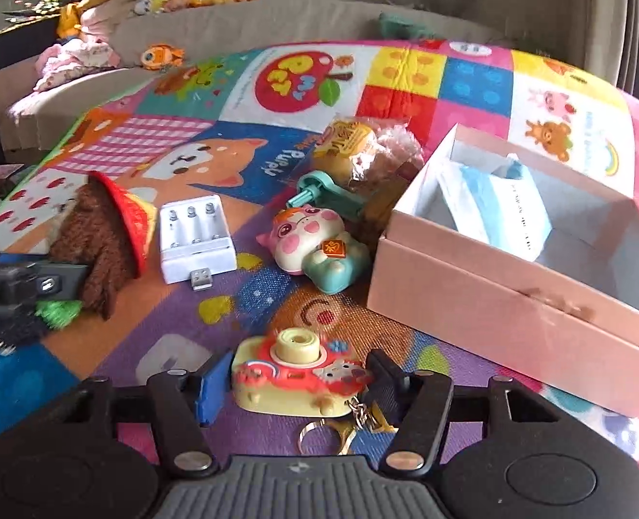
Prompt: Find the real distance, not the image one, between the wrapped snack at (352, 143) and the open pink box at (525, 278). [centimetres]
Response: 19.0 centimetres

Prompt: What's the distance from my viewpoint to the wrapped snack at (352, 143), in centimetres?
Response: 28.9 centimetres

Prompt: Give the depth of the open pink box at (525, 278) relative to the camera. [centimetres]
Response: 14.4 centimetres

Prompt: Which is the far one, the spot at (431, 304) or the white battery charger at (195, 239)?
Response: the white battery charger at (195, 239)

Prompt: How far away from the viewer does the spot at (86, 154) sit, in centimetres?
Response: 44.4 centimetres

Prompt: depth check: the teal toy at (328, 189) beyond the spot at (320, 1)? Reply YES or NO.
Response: NO

